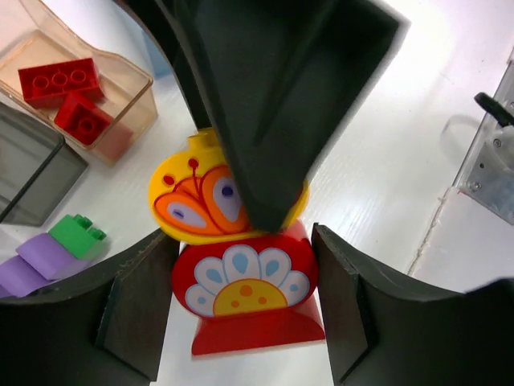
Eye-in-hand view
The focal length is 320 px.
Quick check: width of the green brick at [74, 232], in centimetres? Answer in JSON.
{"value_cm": 4.3}
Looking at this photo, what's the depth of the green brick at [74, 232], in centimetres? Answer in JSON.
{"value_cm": 24.2}
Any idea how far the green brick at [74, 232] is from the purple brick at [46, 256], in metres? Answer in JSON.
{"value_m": 0.025}
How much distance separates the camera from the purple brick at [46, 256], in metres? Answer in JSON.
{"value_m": 0.225}
